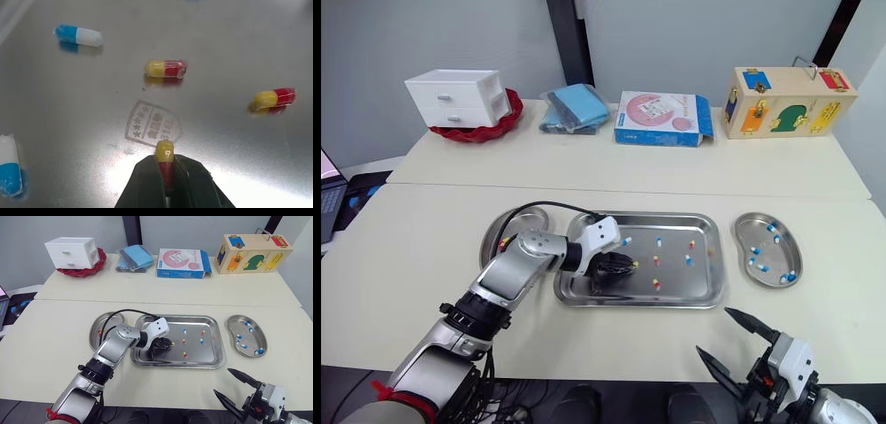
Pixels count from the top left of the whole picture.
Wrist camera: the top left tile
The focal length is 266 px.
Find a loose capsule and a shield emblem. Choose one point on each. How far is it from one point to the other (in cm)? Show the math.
Loose capsule: at (77, 35), depth ≈ 12.7 cm
Shield emblem: at (154, 122), depth ≈ 11.6 cm
Offset across the image ≈ 5.6 cm
Depth offset = 12.7 − 11.6 = 1.1 cm
Straight-line distance = √(offset across the image² + depth offset²) = √(5.6² + 1.1²) = 5.7 cm
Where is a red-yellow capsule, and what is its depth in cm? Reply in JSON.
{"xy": [162, 152], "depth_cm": 10.4}
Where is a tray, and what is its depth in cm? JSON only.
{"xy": [262, 18], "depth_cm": 14.7}
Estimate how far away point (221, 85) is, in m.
0.13
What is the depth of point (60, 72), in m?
0.12
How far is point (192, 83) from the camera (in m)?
0.13
